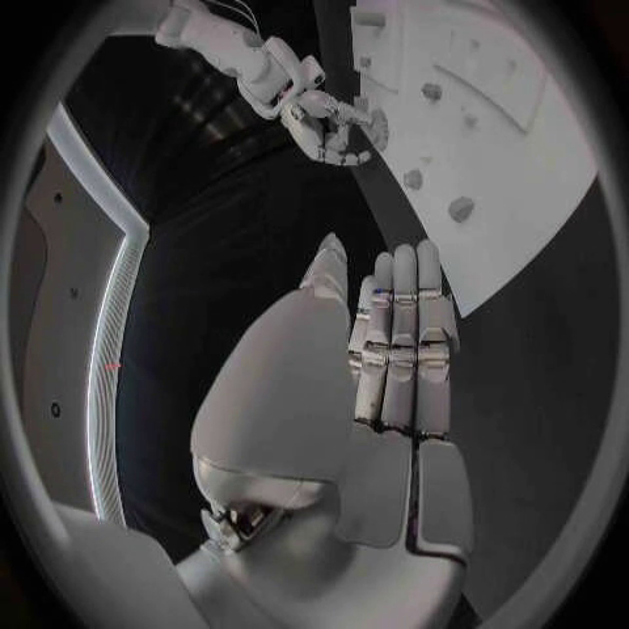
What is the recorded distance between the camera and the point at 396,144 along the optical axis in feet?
0.717

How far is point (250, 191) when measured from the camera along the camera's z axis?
1.170 metres

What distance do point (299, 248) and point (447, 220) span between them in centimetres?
77.1

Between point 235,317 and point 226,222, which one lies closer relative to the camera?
point 235,317

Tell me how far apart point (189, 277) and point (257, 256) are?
524 millimetres

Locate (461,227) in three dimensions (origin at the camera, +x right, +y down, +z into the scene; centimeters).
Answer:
(15.6, -7.6, 14.8)

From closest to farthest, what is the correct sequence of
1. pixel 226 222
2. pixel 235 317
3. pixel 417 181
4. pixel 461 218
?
pixel 461 218, pixel 417 181, pixel 235 317, pixel 226 222

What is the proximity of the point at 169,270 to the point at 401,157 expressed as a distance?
59.48 inches

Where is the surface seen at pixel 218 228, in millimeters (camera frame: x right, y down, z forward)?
(-716, -491, 1101)

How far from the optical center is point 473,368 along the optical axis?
17.3cm

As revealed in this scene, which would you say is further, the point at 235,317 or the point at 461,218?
the point at 235,317

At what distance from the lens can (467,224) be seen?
0.139 meters

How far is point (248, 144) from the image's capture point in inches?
47.31

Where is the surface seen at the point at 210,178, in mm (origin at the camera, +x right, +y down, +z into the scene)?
(-1055, -1060, 1359)

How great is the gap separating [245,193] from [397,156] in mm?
1291

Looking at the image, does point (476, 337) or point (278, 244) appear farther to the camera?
point (278, 244)

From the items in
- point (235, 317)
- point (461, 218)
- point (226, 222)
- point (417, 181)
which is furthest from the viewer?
point (226, 222)

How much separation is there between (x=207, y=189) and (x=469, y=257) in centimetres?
200.4

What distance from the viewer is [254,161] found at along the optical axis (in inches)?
52.47

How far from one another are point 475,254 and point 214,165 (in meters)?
1.934

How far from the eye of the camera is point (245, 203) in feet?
3.702

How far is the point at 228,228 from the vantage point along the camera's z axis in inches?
42.11

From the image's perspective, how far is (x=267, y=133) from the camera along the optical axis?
115.0 centimetres
